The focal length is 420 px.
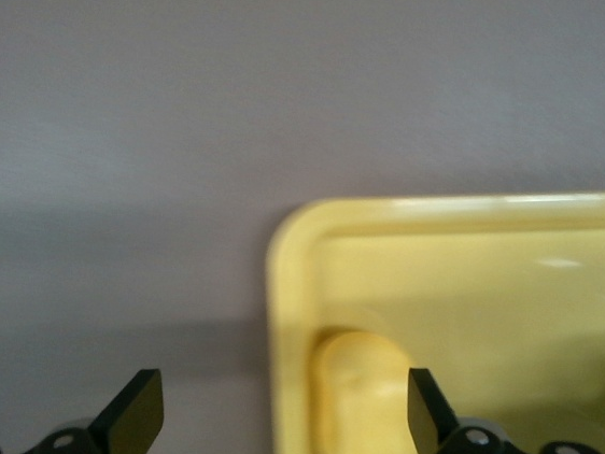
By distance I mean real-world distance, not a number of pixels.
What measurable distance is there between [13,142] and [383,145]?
0.725 feet

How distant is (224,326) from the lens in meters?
0.262

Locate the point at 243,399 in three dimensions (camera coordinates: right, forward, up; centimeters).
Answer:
(-3.8, 26.7, -11.2)

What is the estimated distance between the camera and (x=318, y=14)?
24.5 centimetres

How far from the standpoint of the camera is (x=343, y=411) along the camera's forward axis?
0.755ft

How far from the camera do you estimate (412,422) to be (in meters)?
0.142

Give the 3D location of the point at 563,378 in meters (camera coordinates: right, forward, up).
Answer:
(0.171, 0.265, -0.099)

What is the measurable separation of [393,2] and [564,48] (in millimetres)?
107

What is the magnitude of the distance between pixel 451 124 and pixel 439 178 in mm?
33

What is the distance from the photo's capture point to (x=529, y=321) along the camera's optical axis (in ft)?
0.857

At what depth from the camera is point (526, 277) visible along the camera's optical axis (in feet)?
0.848

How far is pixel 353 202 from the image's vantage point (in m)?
0.229

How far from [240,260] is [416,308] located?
0.114 m

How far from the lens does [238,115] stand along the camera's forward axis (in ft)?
0.819

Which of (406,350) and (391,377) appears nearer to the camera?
(391,377)

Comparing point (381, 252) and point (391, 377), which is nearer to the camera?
point (391, 377)

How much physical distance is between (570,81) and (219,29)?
212 mm

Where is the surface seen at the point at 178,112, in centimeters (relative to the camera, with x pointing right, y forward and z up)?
(-7.3, 25.0, 6.8)

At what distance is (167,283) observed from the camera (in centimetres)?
26.0

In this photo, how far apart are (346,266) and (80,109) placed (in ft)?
0.606
